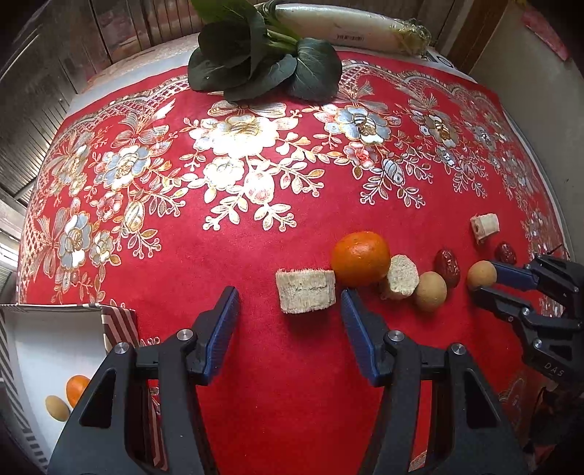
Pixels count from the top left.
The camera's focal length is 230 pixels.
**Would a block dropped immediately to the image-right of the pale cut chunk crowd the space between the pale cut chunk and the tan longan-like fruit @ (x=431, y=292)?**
yes

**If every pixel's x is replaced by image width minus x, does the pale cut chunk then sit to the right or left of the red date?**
right

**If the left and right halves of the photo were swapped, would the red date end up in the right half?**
no

